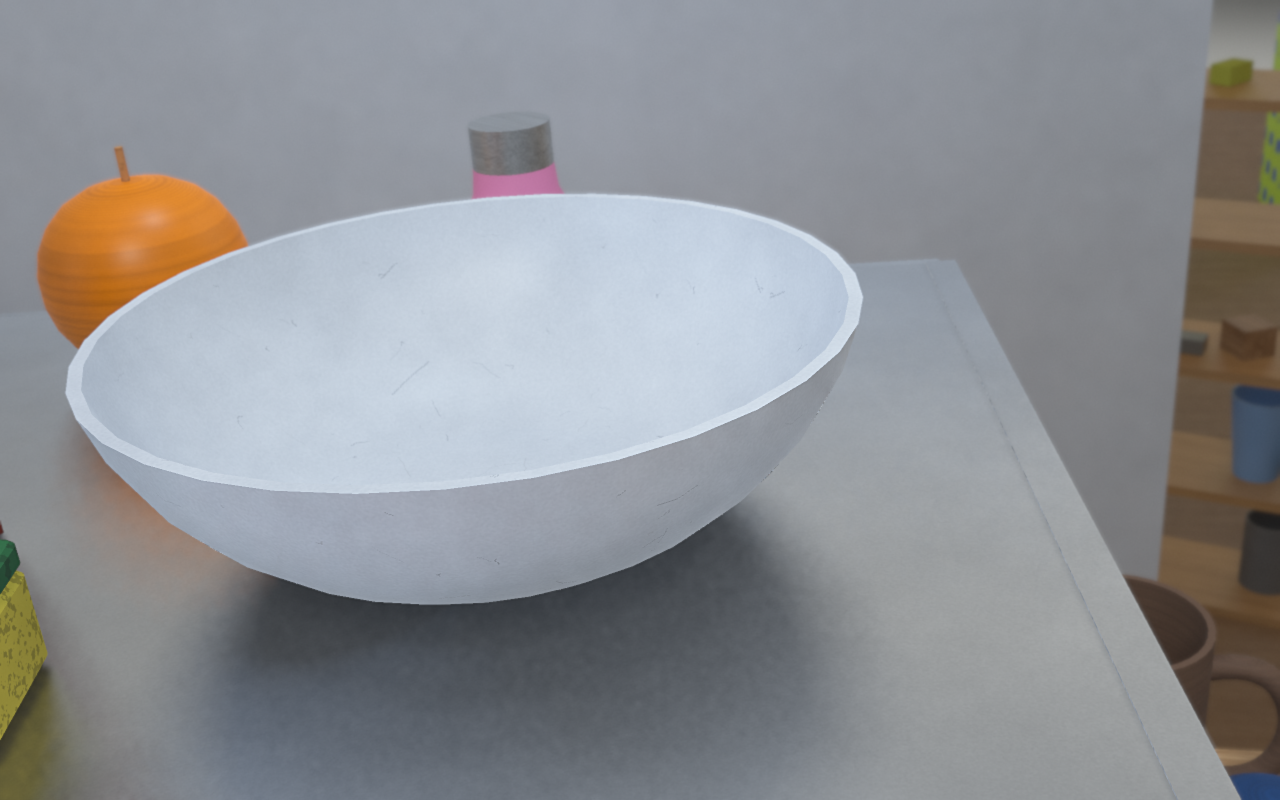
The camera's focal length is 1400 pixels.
What's the range from the camera to the spot at 1153,605 in cm? 60
What's the range from the camera to the bowl seen at 470,389 in cm? 38
What's the range from the camera to the spot at 213,457 in cm? 33
What's the range from the camera to the spot at 1256,791 in cm? 52
What's the range from the camera to the spot at 1086,325 in cm? 93
